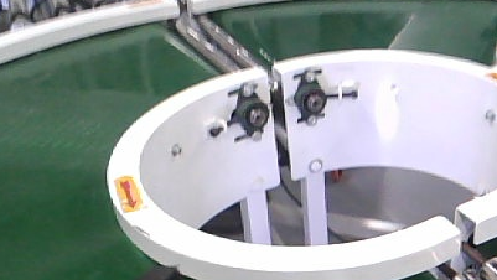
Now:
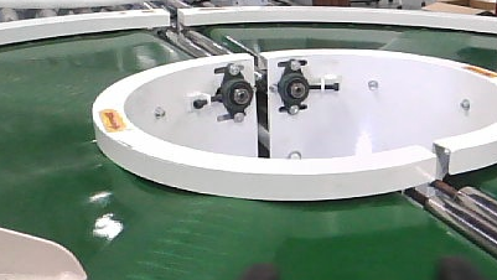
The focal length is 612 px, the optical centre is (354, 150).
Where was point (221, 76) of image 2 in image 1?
[235, 98]
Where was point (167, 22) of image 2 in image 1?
[177, 12]
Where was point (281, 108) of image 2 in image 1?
[299, 119]
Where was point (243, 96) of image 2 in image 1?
[259, 117]
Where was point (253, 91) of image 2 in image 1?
[269, 108]
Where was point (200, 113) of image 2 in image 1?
[217, 139]
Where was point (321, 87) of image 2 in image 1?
[339, 95]
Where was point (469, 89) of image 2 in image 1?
[494, 100]
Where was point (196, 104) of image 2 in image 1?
[212, 132]
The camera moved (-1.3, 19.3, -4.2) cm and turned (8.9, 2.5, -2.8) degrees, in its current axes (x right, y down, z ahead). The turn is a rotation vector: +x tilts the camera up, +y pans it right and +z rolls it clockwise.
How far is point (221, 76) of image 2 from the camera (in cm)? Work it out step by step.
Match in image 1: (235, 98)
Lens distortion: small
Without the rotation = (235, 98) rotated by (-8.9, -2.5, 2.8) degrees = (208, 187)
Disparity in y = 187 - 76 = 111 px
Pixels from centre = 187 - 150 = 37 px
Depth = (focal length * move down - pixels from centre * move ahead) / disparity = (612 * 19.3 - 37 * (-4.2)) / 111 = (11811.6 - (-155.4)) / 111 = 11967 / 111 = 107.8 cm
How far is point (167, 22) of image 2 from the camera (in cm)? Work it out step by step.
Match in image 1: (177, 12)
Lens distortion: small
Without the rotation = (177, 12) rotated by (-8.9, -2.5, 2.8) degrees = (157, 99)
Disparity in y = 99 - 22 = 77 px
Pixels from centre = 99 - 150 = -51 px
Depth = (focal length * move down - pixels from centre * move ahead) / disparity = (612 * 19.3 - (-51) * (-4.2)) / 77 = (11811.6 - 214.2) / 77 = 11597.4 / 77 = 150.6 cm
